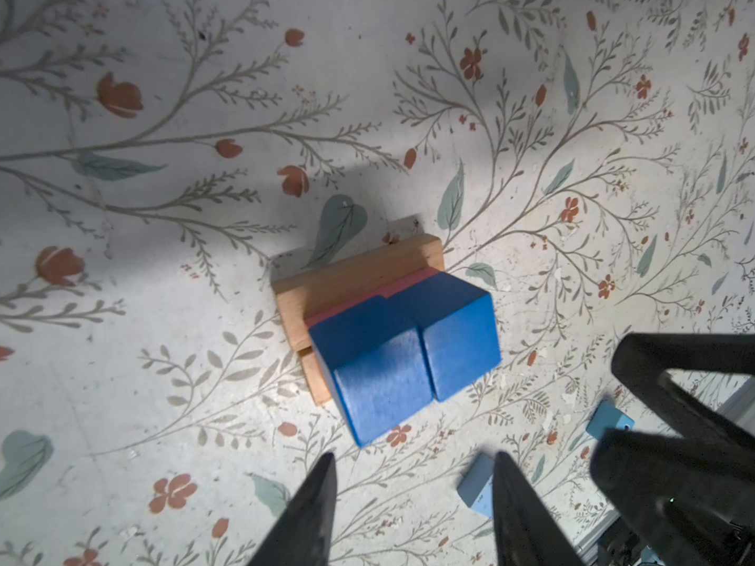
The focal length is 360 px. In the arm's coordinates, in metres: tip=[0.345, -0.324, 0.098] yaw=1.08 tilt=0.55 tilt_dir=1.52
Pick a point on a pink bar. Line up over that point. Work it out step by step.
Pink bar: pixel (418, 276)
Going straight down, the gripper lands at: (376, 426)
Gap right in the picture ≈ 0.036 m
Gap up in the picture ≈ 0.034 m
Picture right, in the arm's axes = (cos(yaw), sin(yaw)) = (cos(1.08), sin(1.08)) = (0.471, 0.882)
Picture up, in the arm's axes = (-sin(yaw), cos(yaw)) = (-0.882, 0.471)
Move = gap right × picture right + gap up × picture up = 0.036 × (0.471, 0.882) + 0.034 × (-0.882, 0.471) = (-0.013, 0.048) m
Target = tip + move = (0.345, -0.324) + (-0.013, 0.048) = (0.332, -0.276) m
Distance to move = √((-0.013)² + 0.048²) = 0.050 m
Lined up before moving (within 0.02 m)? 0.050 ≥ 0.02, so no
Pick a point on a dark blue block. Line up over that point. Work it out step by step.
Dark blue block: pixel (365, 342)
Going straight down, the gripper lands at: (376, 426)
Gap right in the picture ≈ -0.002 m
Gap up in the picture ≈ 0.026 m
Picture right, in the arm's axes = (cos(yaw), sin(yaw)) = (cos(1.08), sin(1.08)) = (0.471, 0.882)
Picture up, in the arm's axes = (-sin(yaw), cos(yaw)) = (-0.882, 0.471)
Move = gap right × picture right + gap up × picture up = -0.002 × (0.471, 0.882) + 0.026 × (-0.882, 0.471) = (-0.024, 0.010) m
Target = tip + move = (0.345, -0.324) + (-0.024, 0.010) = (0.321, -0.314) m
Distance to move = √((-0.024)² + 0.010²) = 0.026 m
Lined up before moving (within 0.02 m)? 0.026 ≥ 0.02, so no
